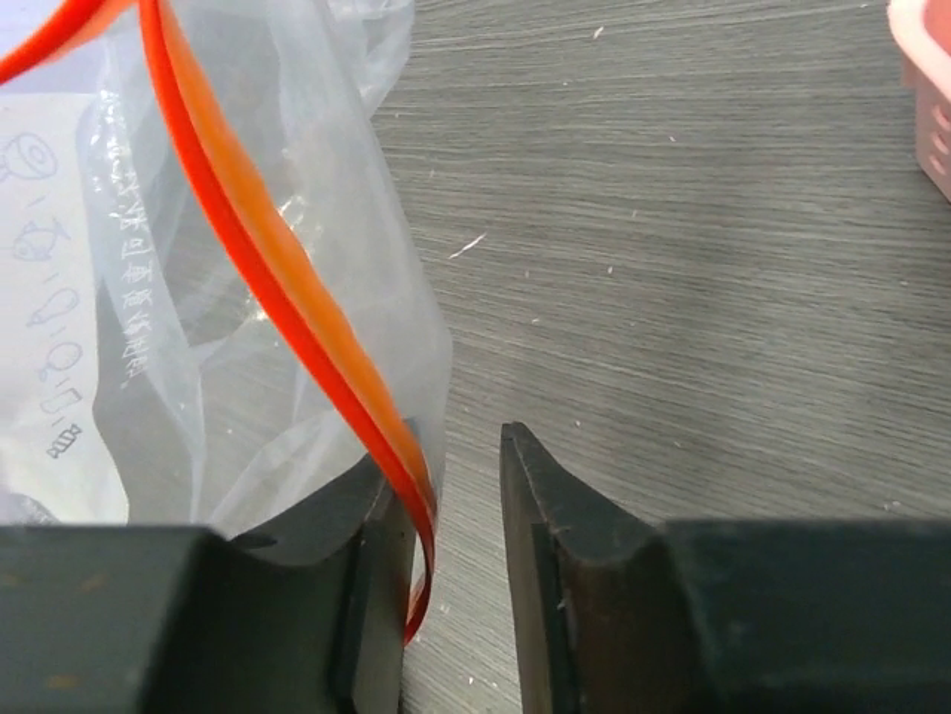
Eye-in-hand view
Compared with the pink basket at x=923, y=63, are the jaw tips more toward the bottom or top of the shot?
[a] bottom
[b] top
[a] bottom

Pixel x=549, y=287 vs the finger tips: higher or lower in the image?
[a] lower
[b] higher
[b] higher

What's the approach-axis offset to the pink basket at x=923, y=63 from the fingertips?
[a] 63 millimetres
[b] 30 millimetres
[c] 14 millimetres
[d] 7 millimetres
[a] 63 millimetres

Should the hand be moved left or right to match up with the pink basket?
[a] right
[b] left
[a] right

